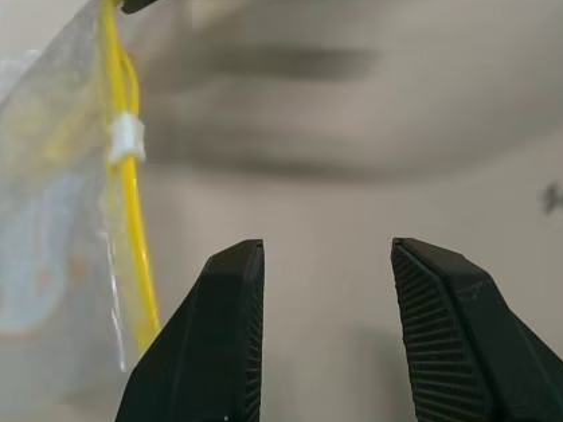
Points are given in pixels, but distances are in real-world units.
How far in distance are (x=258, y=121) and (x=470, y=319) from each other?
5.09 inches

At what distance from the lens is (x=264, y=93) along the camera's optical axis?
0.615ft

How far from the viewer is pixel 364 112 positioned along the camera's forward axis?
16.5cm

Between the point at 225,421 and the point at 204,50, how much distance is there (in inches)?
7.06

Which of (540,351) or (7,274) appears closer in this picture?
(540,351)

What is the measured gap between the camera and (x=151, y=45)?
0.23 metres

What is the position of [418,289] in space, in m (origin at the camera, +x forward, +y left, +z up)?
(0.082, -0.021, -0.012)

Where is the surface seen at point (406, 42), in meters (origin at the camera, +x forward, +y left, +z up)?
(0.168, -0.039, 0.053)

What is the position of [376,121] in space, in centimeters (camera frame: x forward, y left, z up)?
(16.1, -2.9, 2.7)

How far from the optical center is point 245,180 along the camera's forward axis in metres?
0.17

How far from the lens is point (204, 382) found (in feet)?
0.20

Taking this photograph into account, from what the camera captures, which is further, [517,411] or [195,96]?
[195,96]

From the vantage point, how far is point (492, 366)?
6.0 centimetres

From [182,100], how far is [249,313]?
150 millimetres

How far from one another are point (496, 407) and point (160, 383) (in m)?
0.04

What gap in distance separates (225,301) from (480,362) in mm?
33

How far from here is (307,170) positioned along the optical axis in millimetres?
165

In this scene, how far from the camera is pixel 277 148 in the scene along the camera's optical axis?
174 mm

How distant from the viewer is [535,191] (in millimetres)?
131

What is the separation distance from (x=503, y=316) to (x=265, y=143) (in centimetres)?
12.1

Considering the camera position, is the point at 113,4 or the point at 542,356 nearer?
the point at 542,356
